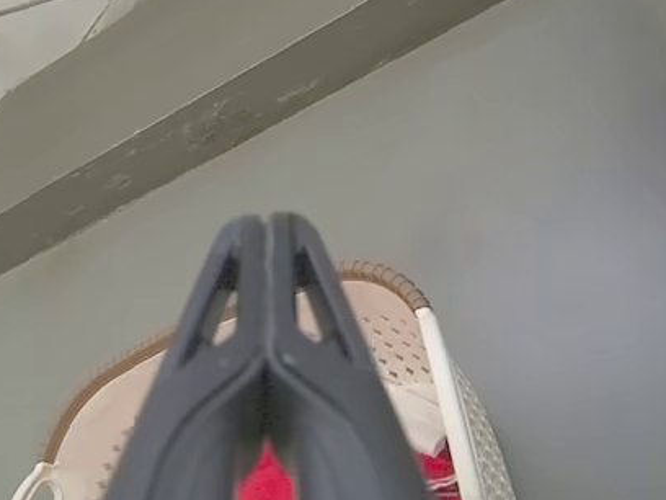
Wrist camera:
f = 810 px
Question: the depth at the spot at pixel (155, 285)? In centimeters, please.
Answer: Approx. 76.8 cm

Question: the depth at the spot at pixel (635, 200)? In centimeters, please.
Answer: Approx. 56.0 cm

Question: the depth at the spot at pixel (643, 172)? In centimeters, please.
Answer: Approx. 56.8 cm

Question: the depth at the spot at pixel (601, 46)? In centimeters, please.
Answer: Approx. 64.4 cm

Question: the depth at the spot at pixel (389, 98)? In centimeters, please.
Answer: Approx. 73.7 cm

Question: the depth at the spot at pixel (648, 388)? In centimeters, please.
Answer: Approx. 49.4 cm

Question: In the actual world, the spot at pixel (580, 448) is how far from the spot at pixel (601, 46)? In centimeters, please.
Answer: Approx. 32.0 cm

